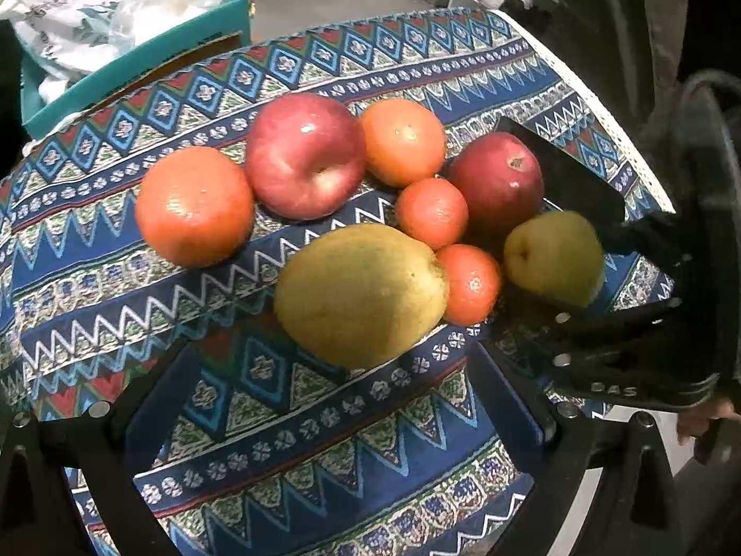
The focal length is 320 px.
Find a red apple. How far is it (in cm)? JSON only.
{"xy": [306, 155], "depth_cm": 15.5}
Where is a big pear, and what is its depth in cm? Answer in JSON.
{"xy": [361, 292], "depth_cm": 12.8}
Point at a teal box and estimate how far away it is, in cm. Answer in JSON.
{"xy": [135, 76], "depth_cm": 31.2}
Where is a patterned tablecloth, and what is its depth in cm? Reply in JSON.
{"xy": [282, 445], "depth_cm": 14.5}
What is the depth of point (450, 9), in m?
0.30
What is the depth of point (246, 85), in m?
0.23
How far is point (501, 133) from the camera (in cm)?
18.2
